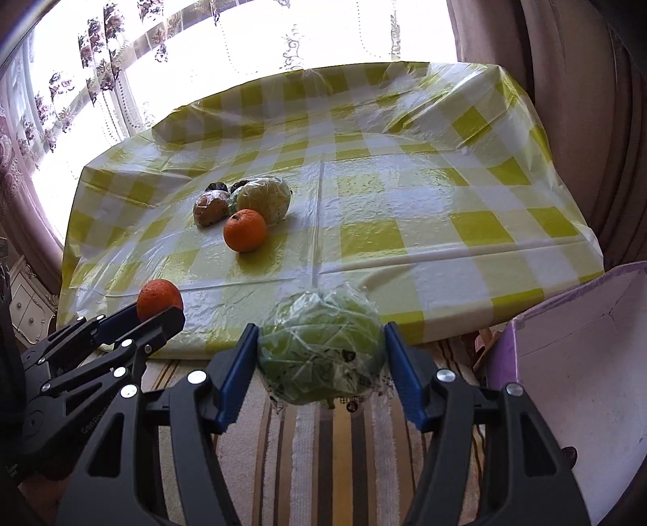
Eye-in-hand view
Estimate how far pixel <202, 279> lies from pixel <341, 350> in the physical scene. 19 centimetres
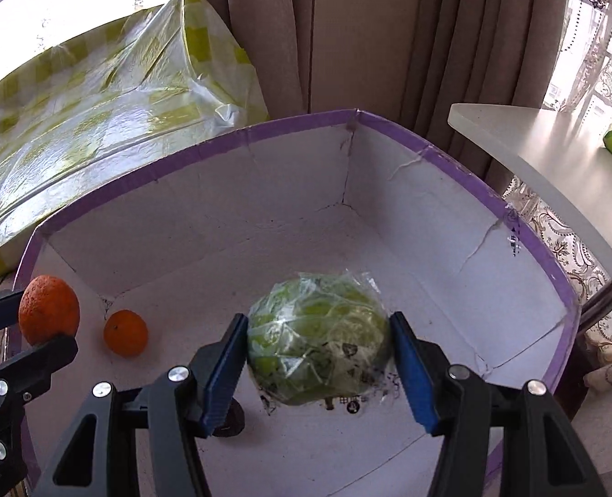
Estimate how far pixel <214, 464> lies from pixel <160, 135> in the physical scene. 27 centimetres
